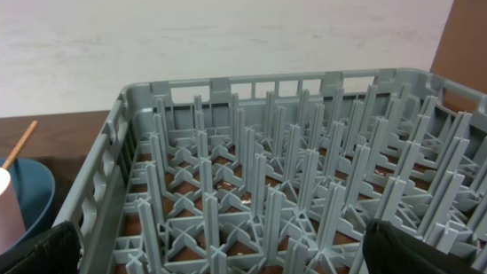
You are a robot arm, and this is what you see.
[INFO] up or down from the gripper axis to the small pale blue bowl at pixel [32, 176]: down
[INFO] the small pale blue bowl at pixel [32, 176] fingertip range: 342 millimetres
